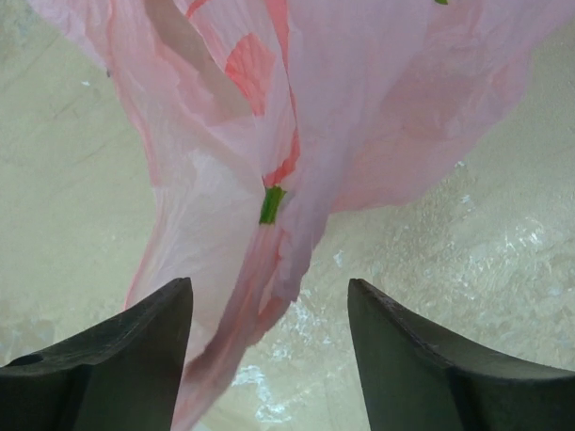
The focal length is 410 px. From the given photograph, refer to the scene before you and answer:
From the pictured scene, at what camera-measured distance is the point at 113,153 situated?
13.16 inches

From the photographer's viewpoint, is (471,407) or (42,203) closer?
(471,407)

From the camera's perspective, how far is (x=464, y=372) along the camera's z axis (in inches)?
2.61

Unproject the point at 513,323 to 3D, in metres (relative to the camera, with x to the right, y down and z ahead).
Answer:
(0.159, 0.076, 0.290)

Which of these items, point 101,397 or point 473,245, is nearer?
point 101,397

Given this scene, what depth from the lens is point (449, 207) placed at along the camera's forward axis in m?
0.284

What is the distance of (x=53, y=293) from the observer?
0.380 metres

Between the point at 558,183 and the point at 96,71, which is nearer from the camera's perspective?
the point at 558,183

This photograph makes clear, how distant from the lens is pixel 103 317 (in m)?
0.373

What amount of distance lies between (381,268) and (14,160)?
0.333m

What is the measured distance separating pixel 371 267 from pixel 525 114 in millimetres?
142

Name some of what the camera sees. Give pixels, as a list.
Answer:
- bag (320, 101)

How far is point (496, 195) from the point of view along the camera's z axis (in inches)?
10.84

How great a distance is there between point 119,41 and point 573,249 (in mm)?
329

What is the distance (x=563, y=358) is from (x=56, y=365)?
1.075ft

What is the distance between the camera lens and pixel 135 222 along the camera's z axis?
0.343 m

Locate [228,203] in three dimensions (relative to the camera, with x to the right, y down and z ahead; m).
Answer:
(-0.046, -0.009, 0.313)

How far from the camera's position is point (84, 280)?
369 millimetres
